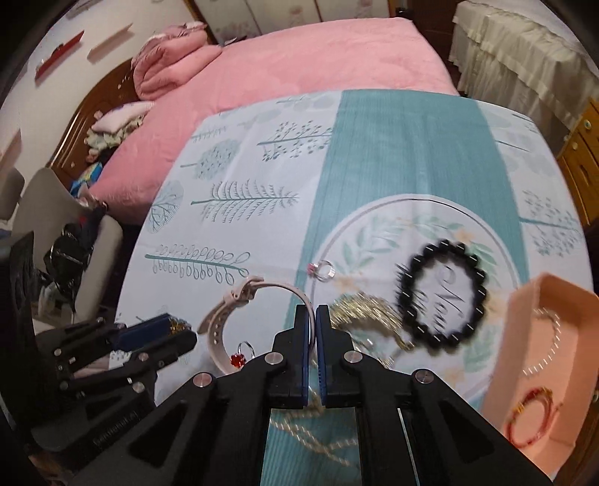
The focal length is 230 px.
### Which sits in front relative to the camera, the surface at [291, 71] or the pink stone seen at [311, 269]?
the pink stone seen at [311, 269]

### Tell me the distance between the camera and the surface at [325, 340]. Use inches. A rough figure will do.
4 inches

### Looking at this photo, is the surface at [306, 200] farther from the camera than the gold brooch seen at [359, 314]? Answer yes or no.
yes

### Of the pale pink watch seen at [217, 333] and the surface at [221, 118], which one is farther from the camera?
the surface at [221, 118]

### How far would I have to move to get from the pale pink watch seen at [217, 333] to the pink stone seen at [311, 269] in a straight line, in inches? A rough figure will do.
4 inches

